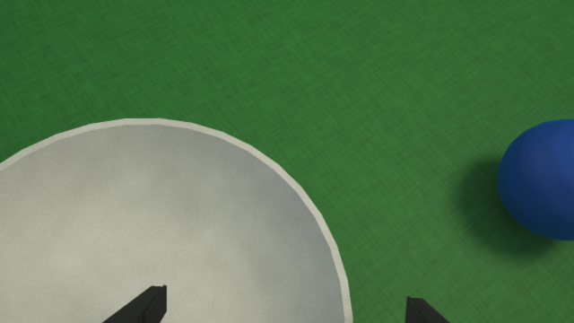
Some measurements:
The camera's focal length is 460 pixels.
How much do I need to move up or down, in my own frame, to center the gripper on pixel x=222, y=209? up: 16 millimetres
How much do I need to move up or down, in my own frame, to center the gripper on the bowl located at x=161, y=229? up: 6 millimetres
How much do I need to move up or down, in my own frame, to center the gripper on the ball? up: 30 millimetres
